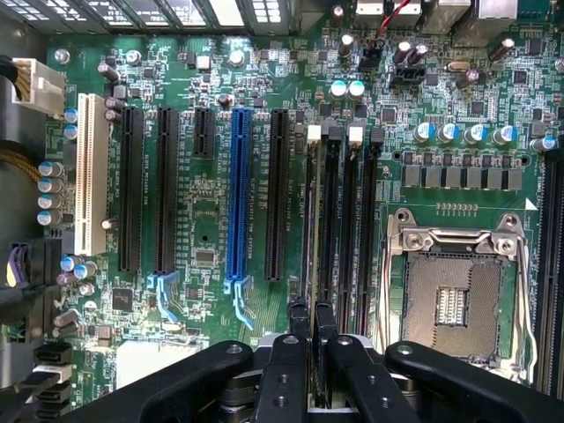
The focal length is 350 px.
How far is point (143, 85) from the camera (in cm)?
19.3
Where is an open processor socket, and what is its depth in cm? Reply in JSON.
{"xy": [458, 291], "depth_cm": 18.2}
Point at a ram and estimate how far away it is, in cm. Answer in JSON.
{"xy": [311, 220], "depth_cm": 18.7}
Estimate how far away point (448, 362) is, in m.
0.09
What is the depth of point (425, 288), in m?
0.18
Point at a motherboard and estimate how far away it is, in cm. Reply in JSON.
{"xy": [198, 291], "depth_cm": 19.4}
